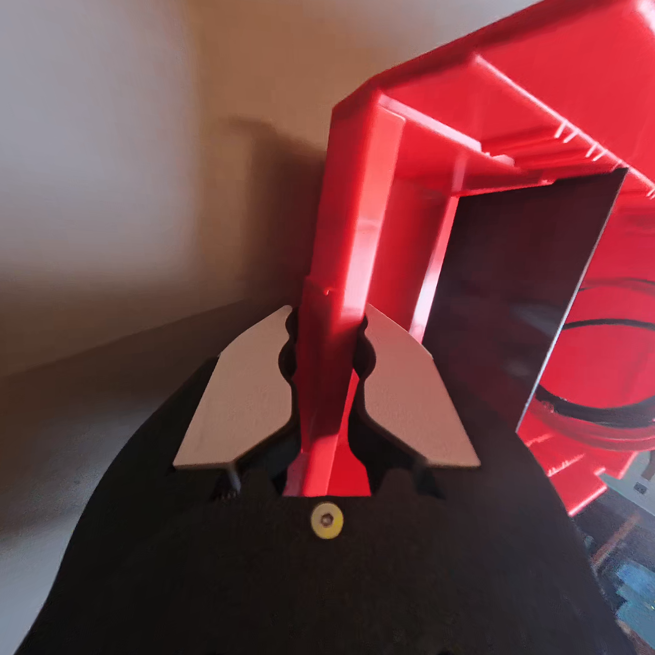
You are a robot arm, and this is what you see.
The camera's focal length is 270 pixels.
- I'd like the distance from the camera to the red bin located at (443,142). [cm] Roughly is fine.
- 10 cm
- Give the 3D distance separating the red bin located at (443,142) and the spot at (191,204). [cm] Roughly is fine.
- 10 cm
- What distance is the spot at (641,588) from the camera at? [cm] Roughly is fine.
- 291 cm
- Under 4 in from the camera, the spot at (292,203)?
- No
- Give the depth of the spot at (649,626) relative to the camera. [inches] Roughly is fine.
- 115 in
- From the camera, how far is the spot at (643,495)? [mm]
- 4031 mm
